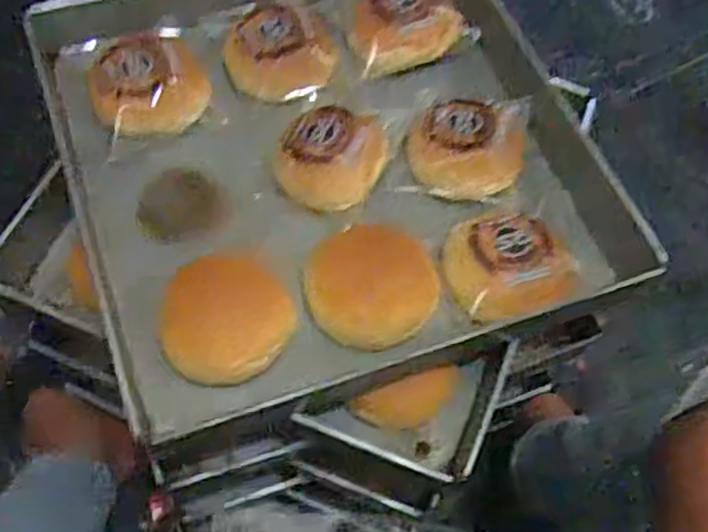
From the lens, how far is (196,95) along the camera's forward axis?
2.181 ft

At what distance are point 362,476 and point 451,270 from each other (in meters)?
0.20

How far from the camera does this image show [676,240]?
0.94m

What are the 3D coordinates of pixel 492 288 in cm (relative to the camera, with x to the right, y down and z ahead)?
(10.6, 1.7, 59.3)

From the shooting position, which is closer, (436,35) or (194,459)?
(194,459)

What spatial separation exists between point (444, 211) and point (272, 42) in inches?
8.42

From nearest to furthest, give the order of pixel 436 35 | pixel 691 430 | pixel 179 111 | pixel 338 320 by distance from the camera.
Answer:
pixel 691 430 → pixel 338 320 → pixel 179 111 → pixel 436 35

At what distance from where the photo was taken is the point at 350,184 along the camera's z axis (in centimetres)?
63.3

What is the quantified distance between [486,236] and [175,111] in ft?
0.93

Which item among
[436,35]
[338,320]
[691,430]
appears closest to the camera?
[691,430]

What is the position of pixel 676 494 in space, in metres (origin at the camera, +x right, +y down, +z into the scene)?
(0.199, 0.141, 0.482)

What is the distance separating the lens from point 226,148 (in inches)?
26.37

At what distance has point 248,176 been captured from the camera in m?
0.67

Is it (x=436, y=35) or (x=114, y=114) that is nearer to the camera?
(x=114, y=114)

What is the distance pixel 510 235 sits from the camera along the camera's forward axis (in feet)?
1.95

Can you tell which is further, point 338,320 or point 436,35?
point 436,35

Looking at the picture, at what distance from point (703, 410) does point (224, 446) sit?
373mm

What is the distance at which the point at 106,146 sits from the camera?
65.6 cm

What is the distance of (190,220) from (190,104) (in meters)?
0.10

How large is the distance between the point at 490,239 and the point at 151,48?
1.087 ft

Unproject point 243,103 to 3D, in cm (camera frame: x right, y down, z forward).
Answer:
(-9.9, -14.6, 69.4)

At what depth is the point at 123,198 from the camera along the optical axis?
2.094ft

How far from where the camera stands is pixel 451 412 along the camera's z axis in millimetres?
624
